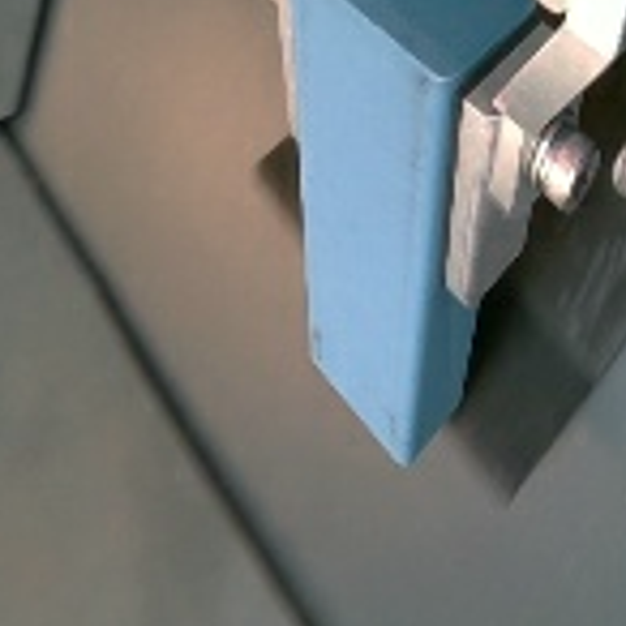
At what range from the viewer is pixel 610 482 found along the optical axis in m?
0.207

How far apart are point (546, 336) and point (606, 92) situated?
0.058 meters

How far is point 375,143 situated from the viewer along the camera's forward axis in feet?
0.421

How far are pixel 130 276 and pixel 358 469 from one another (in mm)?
147

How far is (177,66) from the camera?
308 mm

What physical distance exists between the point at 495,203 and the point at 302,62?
0.147ft

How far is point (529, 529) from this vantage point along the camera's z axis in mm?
227

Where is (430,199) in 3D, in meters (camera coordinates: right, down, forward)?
(0.022, -0.016, 0.124)

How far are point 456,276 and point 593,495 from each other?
0.111 metres

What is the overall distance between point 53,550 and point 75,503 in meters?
0.017

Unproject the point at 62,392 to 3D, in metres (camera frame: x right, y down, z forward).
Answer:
(-0.121, 0.029, 0.336)

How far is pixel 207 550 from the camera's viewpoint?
0.992 ft

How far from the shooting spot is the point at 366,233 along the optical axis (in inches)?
5.75

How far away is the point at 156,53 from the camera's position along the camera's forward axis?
0.315 metres

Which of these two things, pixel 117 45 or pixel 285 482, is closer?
pixel 285 482

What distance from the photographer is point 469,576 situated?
0.800 ft

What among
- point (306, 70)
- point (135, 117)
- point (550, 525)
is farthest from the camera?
point (135, 117)

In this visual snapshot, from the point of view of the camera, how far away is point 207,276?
12.24 inches

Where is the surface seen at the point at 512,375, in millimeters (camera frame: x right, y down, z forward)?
(62, 14, 202)

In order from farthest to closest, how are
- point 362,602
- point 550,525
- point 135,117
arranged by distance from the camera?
point 135,117, point 362,602, point 550,525

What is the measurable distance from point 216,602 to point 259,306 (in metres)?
0.098

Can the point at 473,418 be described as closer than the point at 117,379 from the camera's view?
Yes

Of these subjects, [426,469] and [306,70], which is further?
[426,469]
